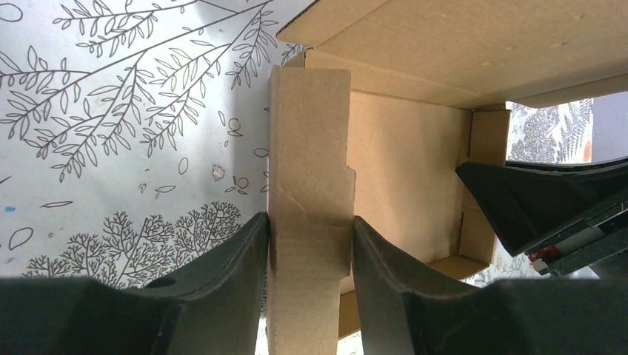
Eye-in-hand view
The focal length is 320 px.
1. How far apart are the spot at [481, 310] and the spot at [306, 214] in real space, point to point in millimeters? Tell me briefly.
That's roughly 92 millimetres.
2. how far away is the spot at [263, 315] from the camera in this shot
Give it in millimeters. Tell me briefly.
Around 172 millimetres.
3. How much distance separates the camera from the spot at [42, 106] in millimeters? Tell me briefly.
109 millimetres or so.
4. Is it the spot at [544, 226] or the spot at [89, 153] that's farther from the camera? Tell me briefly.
the spot at [544, 226]
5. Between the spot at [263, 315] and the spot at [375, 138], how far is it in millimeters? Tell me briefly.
Somewhere around 125 millimetres.
